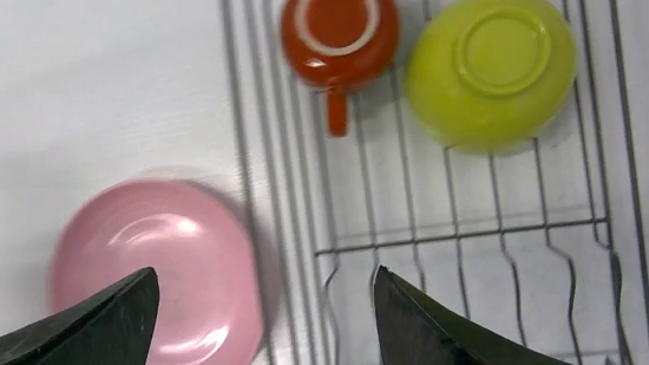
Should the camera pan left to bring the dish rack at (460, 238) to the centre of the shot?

No.

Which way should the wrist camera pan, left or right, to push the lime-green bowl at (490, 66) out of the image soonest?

Left.

